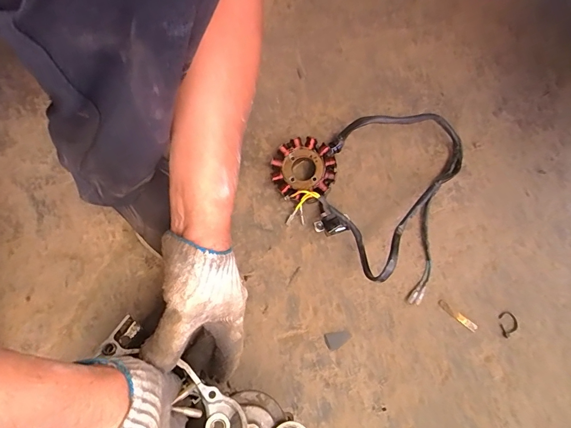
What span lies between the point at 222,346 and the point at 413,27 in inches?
22.56

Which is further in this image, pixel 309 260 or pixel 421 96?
pixel 421 96

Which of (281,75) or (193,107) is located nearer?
(193,107)

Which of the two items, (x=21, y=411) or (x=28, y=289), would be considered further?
(x=28, y=289)

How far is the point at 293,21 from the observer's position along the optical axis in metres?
0.63

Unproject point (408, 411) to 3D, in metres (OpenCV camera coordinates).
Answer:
(0.137, 0.220, 0.420)

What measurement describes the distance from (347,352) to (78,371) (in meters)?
0.29

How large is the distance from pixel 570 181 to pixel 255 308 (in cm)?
48.6

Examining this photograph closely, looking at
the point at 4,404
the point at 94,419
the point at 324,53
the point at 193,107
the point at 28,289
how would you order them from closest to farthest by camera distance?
1. the point at 4,404
2. the point at 94,419
3. the point at 193,107
4. the point at 28,289
5. the point at 324,53

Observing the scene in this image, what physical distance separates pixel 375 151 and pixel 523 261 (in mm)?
245

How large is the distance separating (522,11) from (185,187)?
2.379 ft

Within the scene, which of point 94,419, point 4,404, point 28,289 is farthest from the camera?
point 28,289

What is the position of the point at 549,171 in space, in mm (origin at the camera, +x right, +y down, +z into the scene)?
(383, -61, 547)

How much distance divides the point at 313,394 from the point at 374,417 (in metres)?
0.07

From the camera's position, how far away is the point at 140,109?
25.3 cm

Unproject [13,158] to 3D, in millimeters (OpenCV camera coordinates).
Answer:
(-373, -76, 516)

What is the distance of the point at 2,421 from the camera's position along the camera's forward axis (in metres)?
0.21

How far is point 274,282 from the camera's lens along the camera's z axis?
0.47 m

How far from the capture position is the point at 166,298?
33.1cm

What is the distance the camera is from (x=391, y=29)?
63.1 cm

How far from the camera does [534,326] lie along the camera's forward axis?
46.6 centimetres

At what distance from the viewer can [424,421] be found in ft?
1.37

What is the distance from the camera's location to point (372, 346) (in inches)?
17.58
